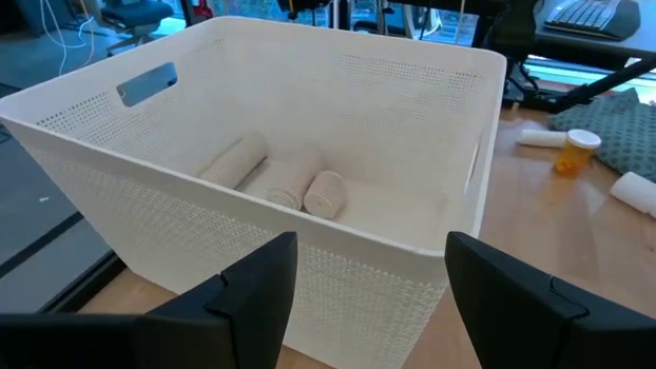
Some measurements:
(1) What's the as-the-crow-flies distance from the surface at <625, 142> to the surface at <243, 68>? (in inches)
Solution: About 24.4 inches
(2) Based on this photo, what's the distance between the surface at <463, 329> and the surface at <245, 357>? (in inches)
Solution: About 13.7 inches
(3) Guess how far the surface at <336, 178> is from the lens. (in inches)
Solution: About 18.9 inches
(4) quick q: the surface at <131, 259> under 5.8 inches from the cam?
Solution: Nope
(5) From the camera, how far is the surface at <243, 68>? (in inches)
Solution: About 19.2 inches
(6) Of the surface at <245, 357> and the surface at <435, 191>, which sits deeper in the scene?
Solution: The surface at <435, 191>
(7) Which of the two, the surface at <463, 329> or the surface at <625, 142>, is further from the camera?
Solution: The surface at <625, 142>
